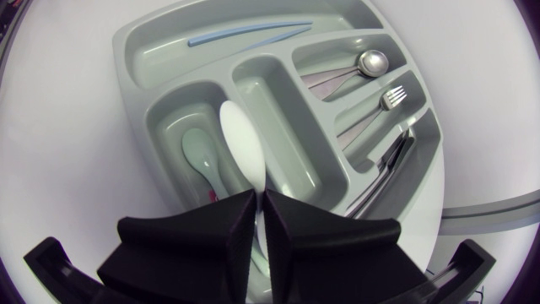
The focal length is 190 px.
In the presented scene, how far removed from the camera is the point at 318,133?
0.455 ft

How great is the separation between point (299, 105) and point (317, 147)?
0.117ft

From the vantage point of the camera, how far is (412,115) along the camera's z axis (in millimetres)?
201

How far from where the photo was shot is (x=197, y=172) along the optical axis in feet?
0.459

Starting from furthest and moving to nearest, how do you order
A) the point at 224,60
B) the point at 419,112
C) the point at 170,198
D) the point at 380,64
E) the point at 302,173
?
the point at 380,64 > the point at 419,112 > the point at 302,173 > the point at 224,60 > the point at 170,198

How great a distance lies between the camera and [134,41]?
126 millimetres

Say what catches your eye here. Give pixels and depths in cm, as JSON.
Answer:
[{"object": "white spoon", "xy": [240, 143], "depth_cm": 11.0}]

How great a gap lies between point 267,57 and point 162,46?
10.7 cm

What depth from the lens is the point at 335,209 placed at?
0.126 m

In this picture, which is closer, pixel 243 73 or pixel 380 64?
pixel 243 73

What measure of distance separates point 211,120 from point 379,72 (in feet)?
0.803

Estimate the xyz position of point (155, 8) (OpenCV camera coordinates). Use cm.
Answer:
(-12.9, -16.3, 16.3)

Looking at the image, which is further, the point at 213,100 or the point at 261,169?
the point at 213,100

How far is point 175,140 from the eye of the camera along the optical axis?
0.139 metres

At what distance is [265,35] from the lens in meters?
0.198

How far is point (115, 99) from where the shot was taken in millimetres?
131

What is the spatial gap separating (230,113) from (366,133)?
17.4 cm

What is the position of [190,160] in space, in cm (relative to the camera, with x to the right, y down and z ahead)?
(-5.4, 1.4, 13.6)
